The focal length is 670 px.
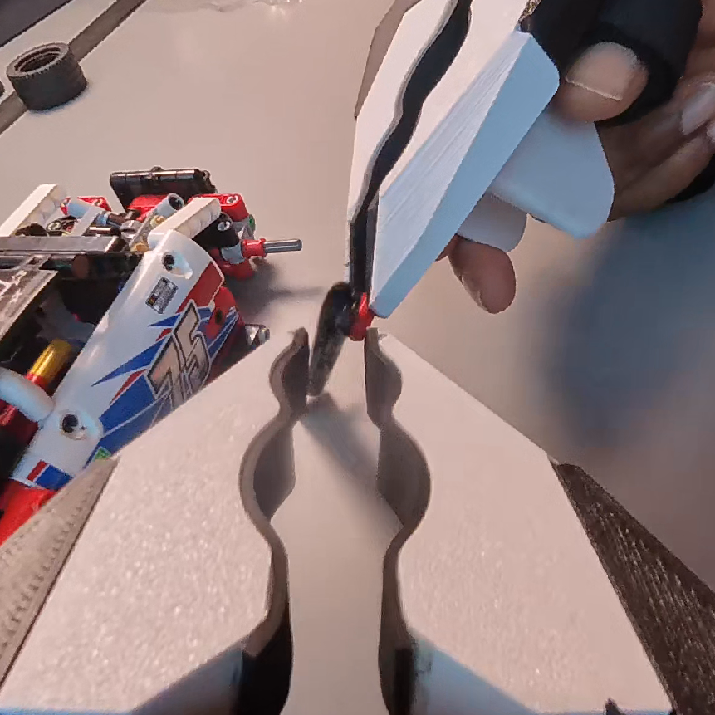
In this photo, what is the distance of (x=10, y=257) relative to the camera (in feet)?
0.64

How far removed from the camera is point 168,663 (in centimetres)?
6.6

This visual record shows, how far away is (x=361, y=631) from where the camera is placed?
16.7 centimetres

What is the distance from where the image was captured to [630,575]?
0.08m

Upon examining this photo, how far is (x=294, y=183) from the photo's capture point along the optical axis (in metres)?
0.31

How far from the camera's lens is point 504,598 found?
2.92 inches

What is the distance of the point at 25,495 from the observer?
0.16 meters

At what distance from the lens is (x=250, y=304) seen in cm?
26.3

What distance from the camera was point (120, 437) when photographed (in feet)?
0.60
